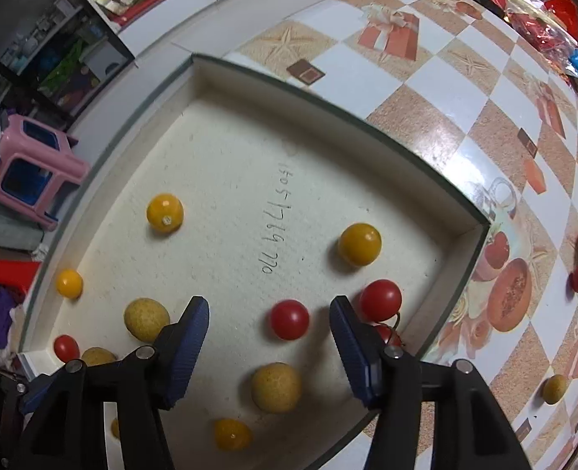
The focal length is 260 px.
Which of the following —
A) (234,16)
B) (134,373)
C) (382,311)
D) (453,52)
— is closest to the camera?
(134,373)

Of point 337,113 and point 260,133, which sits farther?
point 260,133

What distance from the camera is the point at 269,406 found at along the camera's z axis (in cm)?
10.4

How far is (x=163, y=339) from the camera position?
7.9cm

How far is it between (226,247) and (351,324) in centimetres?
8.2

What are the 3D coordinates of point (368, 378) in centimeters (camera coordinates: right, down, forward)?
(2.5, 4.3, 6.7)

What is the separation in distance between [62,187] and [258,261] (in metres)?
1.21

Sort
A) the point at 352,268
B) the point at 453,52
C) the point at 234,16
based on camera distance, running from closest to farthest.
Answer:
1. the point at 352,268
2. the point at 453,52
3. the point at 234,16

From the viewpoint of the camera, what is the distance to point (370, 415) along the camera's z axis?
0.09m

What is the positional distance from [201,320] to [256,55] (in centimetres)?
19.7

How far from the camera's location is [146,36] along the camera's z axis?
2.802 ft

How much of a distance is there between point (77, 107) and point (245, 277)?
57.34 inches

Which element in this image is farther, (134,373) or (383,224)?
(383,224)

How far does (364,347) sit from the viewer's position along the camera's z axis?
0.08 metres

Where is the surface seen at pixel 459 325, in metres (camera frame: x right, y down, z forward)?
(0.106, 0.055, 0.126)

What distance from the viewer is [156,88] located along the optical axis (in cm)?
13.4

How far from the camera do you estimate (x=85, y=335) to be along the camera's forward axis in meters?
0.14

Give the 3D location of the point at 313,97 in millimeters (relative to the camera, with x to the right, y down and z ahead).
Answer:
(14, -72, 122)

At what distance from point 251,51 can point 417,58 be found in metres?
0.14

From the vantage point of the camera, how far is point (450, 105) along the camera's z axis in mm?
154

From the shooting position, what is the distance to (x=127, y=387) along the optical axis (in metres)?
0.05

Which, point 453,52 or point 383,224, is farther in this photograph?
point 453,52

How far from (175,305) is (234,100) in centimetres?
14.2
